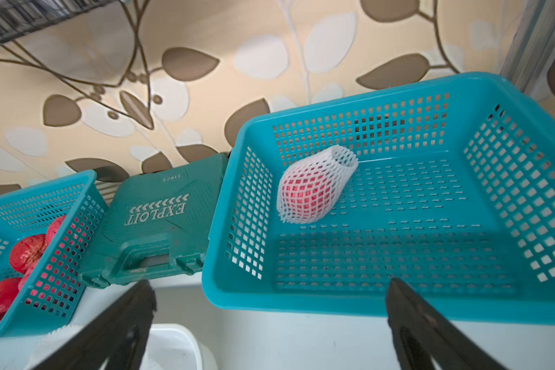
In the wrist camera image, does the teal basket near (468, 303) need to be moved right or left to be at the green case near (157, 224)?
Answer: Left.
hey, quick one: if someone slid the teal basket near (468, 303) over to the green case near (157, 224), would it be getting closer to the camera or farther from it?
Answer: Farther.
